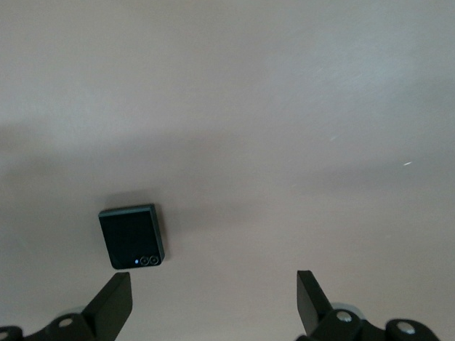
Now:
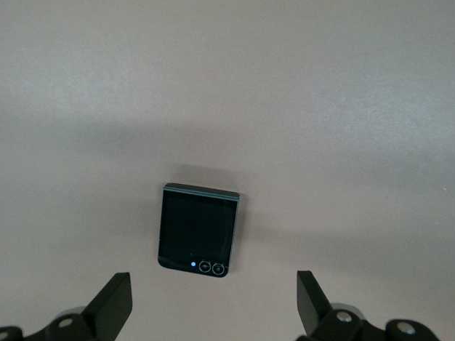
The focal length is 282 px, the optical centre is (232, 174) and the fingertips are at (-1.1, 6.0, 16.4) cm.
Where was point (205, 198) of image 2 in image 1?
[130, 214]
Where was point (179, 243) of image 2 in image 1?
[121, 250]
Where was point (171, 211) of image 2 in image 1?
[109, 230]
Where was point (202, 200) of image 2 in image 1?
[128, 216]
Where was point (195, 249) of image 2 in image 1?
[134, 250]
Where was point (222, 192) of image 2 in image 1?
[140, 206]
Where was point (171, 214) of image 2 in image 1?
[109, 232]
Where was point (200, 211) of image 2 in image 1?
[128, 224]
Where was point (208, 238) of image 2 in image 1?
[140, 241]
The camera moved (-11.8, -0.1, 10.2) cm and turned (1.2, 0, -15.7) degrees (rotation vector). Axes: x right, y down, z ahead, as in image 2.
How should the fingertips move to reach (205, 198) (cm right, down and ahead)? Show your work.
Same point in image 1: (130, 214)
Lens distortion: small
Corrected for the turn = (130, 214) rotated by (-1.2, 0, 15.7) degrees = (122, 191)
Disparity in x = 122 - 205 = -83 px
Pixels from centre = 122 - 232 = -110 px
Depth = (focal length * move right - pixels from centre * move ahead) / disparity = (282 * (-11.8) - (-110) * 10.2) / (-83) = (-3327.6 - (-1122)) / (-83) = -2205.6 / (-83) = 26.6 cm
Right of the camera = (x - centre x) * depth / focal length = (205 - 232) * 26.6 / 282 = -2.5 cm
Down from the camera = (y - centre y) * depth / focal length = (198 - 174) * 26.6 / 282 = 2.3 cm
From the fingertips = (right, down, depth) - fingertips = (-2.5, 2.3, 26.6) - (-1.1, 6.0, 16.4) = (-1.4, -3.7, 10.2) cm
Between the fingers? no
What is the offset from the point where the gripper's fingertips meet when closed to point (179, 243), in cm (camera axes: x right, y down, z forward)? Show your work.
Same point in image 1: (121, 250)
Lens distortion: small
Corrected for the turn = (121, 250) rotated by (-1.2, 0, 15.7) degrees = (103, 223)
Disparity in x = 103 - 179 = -76 px
Pixels from centre = 103 - 232 = -129 px
Depth = (focal length * move right - pixels from centre * move ahead) / disparity = (282 * (-11.8) - (-129) * 10.2) / (-76) = (-3327.6 - (-1315.8)) / (-76) = -2011.8 / (-76) = 26.5 cm
Right of the camera = (x - centre x) * depth / focal length = (179 - 232) * 26.5 / 282 = -5.0 cm
Down from the camera = (y - centre y) * depth / focal length = (243 - 174) * 26.5 / 282 = 6.5 cm
From the fingertips = (right, down, depth) - fingertips = (-5.0, 6.5, 26.5) - (-1.1, 6.0, 16.4) = (-3.9, 0.5, 10.1) cm
Between the fingers? no
